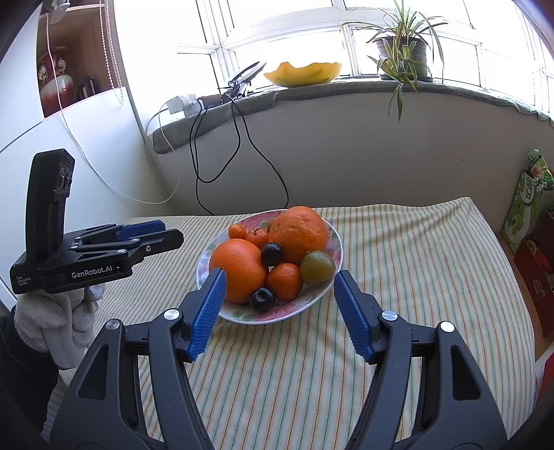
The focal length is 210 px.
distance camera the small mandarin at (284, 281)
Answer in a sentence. The distance between the lens and the small mandarin at (284, 281) is 19.3cm.
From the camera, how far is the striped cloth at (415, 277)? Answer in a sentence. In this image, the depth of the striped cloth at (415, 277) is roughly 19.9cm.
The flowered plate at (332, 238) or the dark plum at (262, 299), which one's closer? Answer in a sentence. Comparing the dark plum at (262, 299) and the flowered plate at (332, 238), the smaller distance from the camera belongs to the dark plum.
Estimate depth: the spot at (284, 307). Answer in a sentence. Looking through the camera, the spot at (284, 307) is about 19.5cm away.
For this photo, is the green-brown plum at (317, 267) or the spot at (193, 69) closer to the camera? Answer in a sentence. Depth-wise, of the green-brown plum at (317, 267) and the spot at (193, 69), the nearer is the green-brown plum at (317, 267).
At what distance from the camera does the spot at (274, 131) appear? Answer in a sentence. The distance between the lens and the spot at (274, 131) is 46.6cm.
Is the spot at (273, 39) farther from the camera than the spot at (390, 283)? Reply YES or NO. YES.
